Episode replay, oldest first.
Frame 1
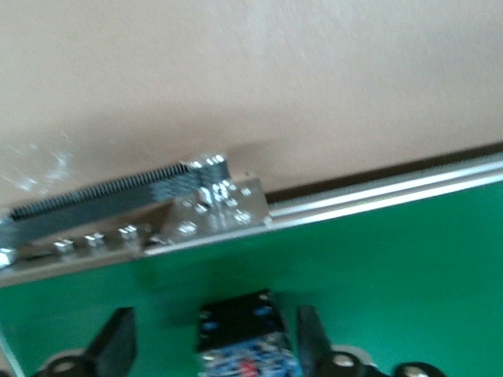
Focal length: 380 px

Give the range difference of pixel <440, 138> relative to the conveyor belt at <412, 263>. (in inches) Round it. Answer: 2
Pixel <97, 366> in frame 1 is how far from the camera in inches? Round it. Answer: 5
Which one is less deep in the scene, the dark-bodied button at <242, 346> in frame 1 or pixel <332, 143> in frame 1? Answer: dark-bodied button at <242, 346> in frame 1
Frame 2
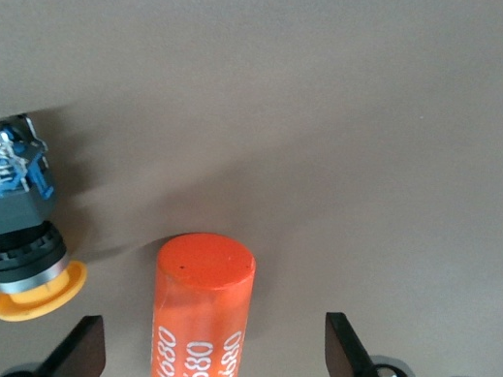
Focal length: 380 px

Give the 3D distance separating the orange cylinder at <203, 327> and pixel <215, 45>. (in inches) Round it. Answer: 5
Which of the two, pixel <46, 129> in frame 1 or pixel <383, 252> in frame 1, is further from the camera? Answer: pixel <46, 129> in frame 1
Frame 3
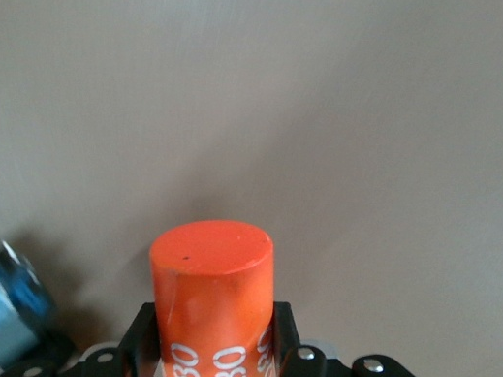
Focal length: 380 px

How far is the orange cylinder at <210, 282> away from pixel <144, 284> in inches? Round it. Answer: 3
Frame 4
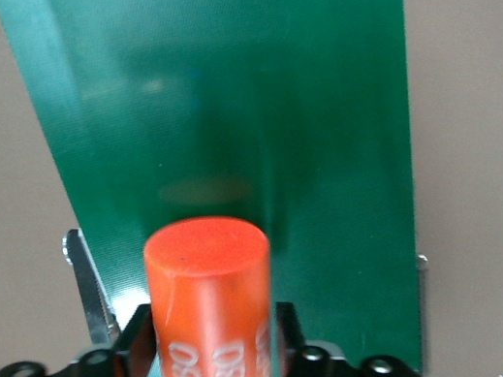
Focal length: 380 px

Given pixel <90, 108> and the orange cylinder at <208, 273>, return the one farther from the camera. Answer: pixel <90, 108>
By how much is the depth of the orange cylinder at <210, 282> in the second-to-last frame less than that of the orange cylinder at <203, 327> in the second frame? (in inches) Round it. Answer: 2
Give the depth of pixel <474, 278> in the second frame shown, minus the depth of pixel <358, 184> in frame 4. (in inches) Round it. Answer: 4
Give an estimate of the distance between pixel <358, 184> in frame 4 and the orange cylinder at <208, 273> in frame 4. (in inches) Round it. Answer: 3
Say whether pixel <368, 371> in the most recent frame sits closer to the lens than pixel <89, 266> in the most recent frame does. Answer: yes
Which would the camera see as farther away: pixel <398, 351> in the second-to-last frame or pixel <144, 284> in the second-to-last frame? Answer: pixel <398, 351> in the second-to-last frame
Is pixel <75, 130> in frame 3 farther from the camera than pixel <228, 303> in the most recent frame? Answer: yes
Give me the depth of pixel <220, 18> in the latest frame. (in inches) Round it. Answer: 5
